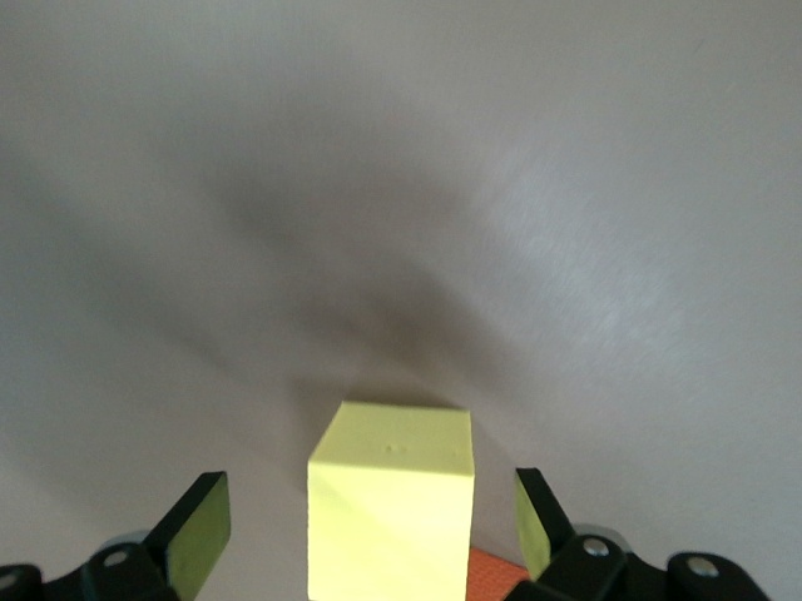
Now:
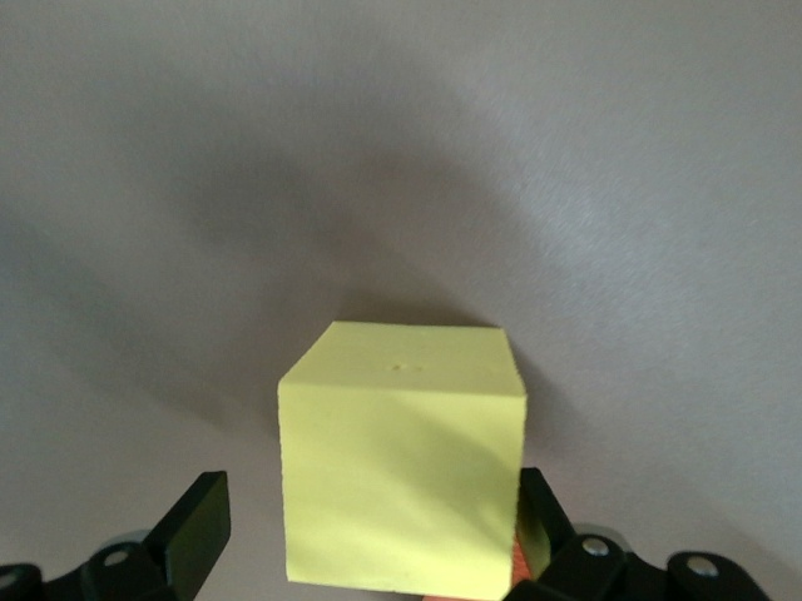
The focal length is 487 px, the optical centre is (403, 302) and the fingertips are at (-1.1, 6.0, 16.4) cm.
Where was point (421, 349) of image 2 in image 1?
[407, 432]
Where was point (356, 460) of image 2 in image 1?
[360, 517]
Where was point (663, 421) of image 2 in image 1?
[589, 482]
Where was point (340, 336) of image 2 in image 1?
[348, 418]
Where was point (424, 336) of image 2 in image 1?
[410, 417]
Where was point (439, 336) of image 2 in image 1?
[421, 417]
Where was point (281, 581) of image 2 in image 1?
[300, 597]
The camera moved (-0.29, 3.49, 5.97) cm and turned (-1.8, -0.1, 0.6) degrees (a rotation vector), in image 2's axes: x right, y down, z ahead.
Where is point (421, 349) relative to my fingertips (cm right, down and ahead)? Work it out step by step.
Same point in image 1: (407, 432)
Lens distortion: small
Corrected for the turn = (407, 432) rotated by (1.8, 0.1, -0.6) degrees = (409, 416)
Parallax in y = 416 − 349 = 67 px
Pixels from centre = 416 − 302 = 114 px
Depth = (focal length × move down − pixels from centre × move ahead) ÷ parallax = (487 × 3.49 − 114 × 5.97) ÷ 67 = (1699.63 − 680.58) ÷ 67 = 1019.05 ÷ 67 = 15.2 cm
Right of the camera = (x − centre x) × depth ÷ focal length = (421 − 403) × 15.2 ÷ 487 = 0.6 cm
Down from the camera = (y − centre y) × depth ÷ focal length = (349 − 302) × 15.2 ÷ 487 = 1.5 cm
From the fingertips = (right, down, depth) − fingertips = (0.6, 1.5, 15.2) − (-1.1, 6.0, 16.4) = (1.7, -4.5, -1.2) cm
Would closing now pinch that exact spot? no
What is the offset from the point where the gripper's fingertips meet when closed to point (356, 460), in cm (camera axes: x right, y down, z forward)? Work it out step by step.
Same point in image 1: (360, 517)
Lens distortion: small, but the point shifts too little to triangulate reliably
Depth ≈ 12.7 cm
Right of the camera = (x − centre x) × depth ÷ focal length = (356 − 403) × 12.7 ÷ 487 = -1.2 cm
Down from the camera = (y − centre y) × depth ÷ focal length = (460 − 302) × 12.7 ÷ 487 = 4.1 cm
From the fingertips = (right, down, depth) − fingertips = (-1.2, 4.1, 12.7) − (-1.1, 6.0, 16.4) = (-0.1, -1.9, -3.7) cm
Would closing now pinch that exact spot? no
